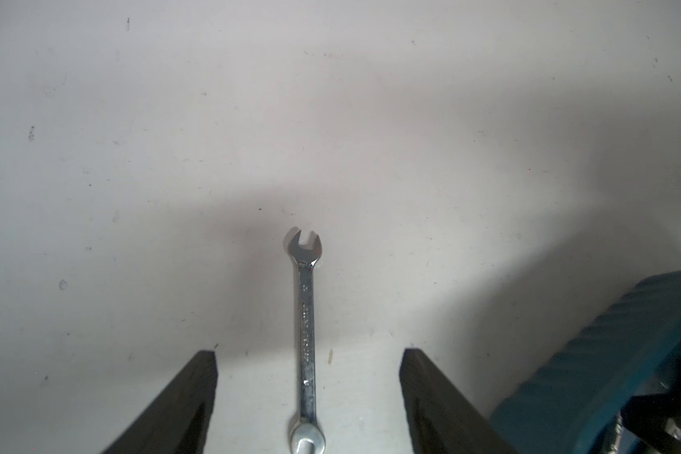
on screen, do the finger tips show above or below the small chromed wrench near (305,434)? above
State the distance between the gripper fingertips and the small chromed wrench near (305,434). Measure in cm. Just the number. 9.1
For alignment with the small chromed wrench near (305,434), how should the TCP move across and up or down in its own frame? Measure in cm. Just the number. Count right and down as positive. -0.3, 8.9
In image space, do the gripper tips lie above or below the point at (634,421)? above
